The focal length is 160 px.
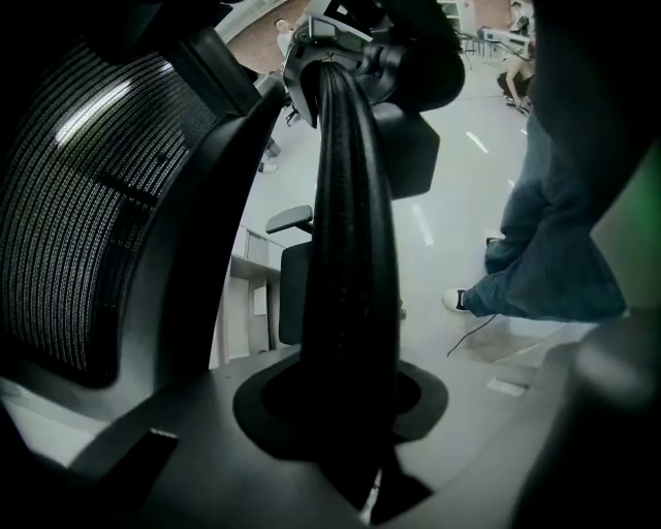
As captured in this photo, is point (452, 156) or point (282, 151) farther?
point (282, 151)

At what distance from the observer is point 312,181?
1643 mm

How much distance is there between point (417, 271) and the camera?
966 mm

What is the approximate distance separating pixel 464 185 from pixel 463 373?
4.046ft

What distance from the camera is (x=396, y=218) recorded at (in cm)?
110.7

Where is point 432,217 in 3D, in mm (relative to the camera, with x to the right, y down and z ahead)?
(703, -331, 974)

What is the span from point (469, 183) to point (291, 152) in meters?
2.338

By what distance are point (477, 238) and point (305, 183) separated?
1.728m

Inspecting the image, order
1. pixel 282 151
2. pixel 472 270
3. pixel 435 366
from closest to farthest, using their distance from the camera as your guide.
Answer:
pixel 435 366 < pixel 472 270 < pixel 282 151

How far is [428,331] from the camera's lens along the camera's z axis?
85.1 centimetres

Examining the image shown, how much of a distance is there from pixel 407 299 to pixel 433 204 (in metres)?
0.715

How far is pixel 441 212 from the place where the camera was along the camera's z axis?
37.31 inches

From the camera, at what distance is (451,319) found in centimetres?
80.2

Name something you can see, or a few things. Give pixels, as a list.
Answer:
- mesh backrest (93,207)

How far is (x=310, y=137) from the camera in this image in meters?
1.993

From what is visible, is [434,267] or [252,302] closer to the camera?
[434,267]

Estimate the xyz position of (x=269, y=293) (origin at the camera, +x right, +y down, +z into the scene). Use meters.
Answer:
(-0.544, 0.254, 1.265)

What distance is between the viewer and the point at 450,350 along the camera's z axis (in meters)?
0.729
